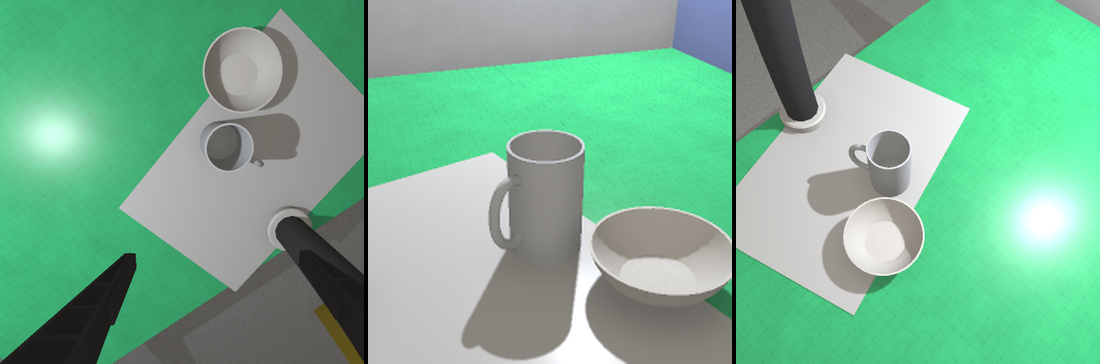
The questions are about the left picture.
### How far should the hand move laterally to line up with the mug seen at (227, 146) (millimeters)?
That's 46 millimeters right.

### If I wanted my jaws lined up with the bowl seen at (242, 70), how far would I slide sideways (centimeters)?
Should be 6.9 centimeters right.

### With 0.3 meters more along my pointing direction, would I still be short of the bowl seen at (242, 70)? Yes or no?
Yes.

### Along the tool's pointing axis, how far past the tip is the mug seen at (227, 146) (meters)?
Approx. 0.381 meters.

